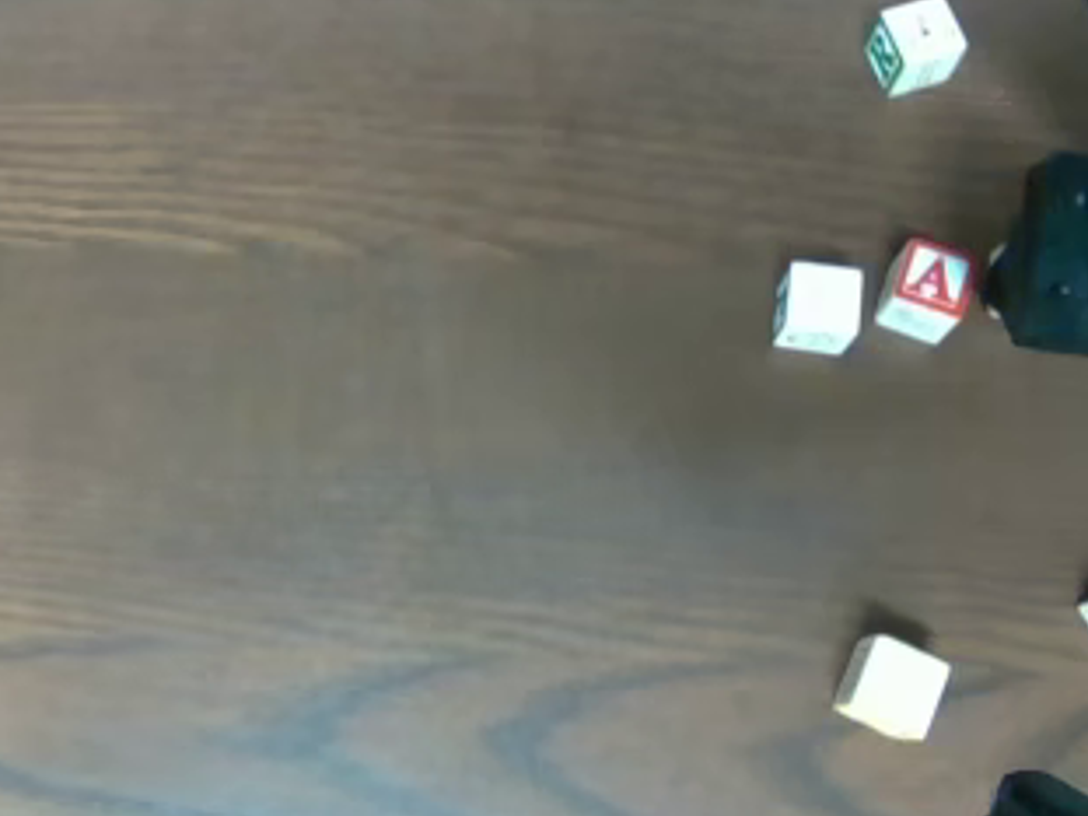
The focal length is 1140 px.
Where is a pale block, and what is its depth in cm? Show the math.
Pixel: (932, 271)
Edges: (912, 338), (943, 245)
Size in pixels = √((943 - 912)² + (338 - 245)²) = 98 px
Actual size ≈ 4.1 cm
Depth = focal length × actual size / size in pixels = 1140 × 4.1 / 98 = 47.7 cm
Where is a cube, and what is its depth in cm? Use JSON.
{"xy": [914, 43], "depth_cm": 51.0}
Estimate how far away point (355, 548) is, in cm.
49.3
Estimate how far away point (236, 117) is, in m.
0.56
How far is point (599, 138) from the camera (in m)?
0.54
